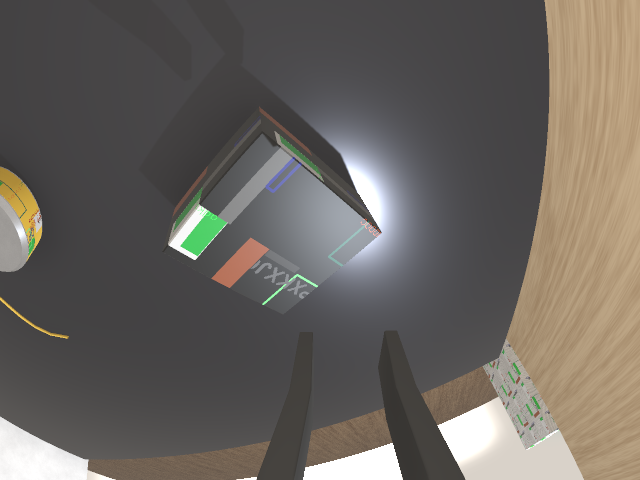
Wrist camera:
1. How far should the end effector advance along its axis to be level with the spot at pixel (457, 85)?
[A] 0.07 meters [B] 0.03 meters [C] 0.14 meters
[C]
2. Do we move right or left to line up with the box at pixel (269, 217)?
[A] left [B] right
[A]
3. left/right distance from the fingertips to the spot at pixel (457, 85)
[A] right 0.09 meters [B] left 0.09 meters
[A]
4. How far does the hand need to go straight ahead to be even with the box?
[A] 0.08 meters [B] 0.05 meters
[A]
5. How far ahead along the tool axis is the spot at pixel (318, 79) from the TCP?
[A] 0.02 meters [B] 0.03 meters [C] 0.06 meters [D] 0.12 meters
[D]
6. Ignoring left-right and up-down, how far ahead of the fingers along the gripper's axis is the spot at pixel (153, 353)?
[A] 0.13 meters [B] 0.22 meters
[A]
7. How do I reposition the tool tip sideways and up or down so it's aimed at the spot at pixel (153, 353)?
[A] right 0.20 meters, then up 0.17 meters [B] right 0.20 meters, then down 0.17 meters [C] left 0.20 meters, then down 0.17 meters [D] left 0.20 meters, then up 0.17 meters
[C]
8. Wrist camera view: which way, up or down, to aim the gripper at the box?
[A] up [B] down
[A]
